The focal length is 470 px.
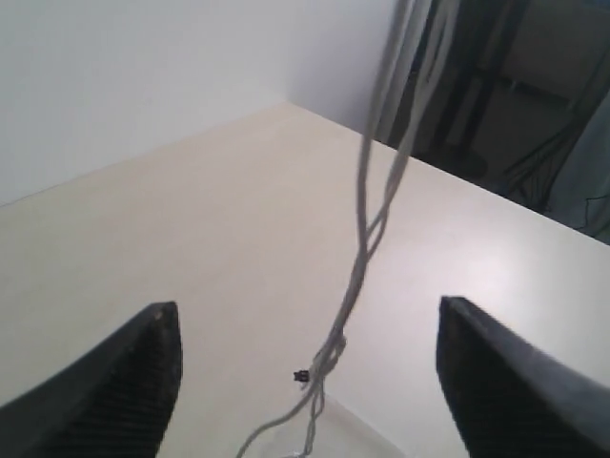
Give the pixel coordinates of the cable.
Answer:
(367, 239)

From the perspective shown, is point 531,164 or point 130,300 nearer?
point 130,300

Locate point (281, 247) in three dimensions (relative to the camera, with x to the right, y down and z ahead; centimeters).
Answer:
(-2.6, 4.7, 54.8)

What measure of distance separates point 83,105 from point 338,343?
39.2cm

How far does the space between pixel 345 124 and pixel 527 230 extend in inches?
24.46

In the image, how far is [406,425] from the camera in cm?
39.0

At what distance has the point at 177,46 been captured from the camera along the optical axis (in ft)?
2.032

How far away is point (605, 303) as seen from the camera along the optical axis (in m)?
0.573

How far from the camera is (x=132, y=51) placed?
56.5 centimetres

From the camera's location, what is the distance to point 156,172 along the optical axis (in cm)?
63.2

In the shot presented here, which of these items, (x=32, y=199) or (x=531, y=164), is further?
(x=531, y=164)

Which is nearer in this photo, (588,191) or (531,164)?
(588,191)

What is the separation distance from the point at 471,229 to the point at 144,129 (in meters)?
0.470

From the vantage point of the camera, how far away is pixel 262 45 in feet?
2.516

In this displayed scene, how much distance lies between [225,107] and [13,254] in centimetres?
39.4

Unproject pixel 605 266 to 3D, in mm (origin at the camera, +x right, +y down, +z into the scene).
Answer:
(408, 80, 640)

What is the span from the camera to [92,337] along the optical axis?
16.06 inches

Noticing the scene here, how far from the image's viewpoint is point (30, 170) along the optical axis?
0.529 meters
